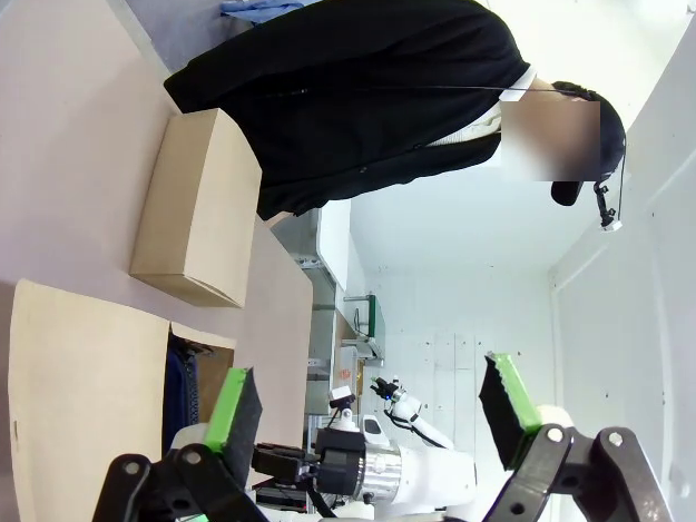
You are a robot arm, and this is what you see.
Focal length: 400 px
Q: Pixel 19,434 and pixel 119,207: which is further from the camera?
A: Pixel 119,207 lies farther out.
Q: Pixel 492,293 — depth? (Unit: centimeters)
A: Somewhere near 377.8 cm.
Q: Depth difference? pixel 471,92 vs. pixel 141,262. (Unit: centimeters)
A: Around 18.7 cm, I think.
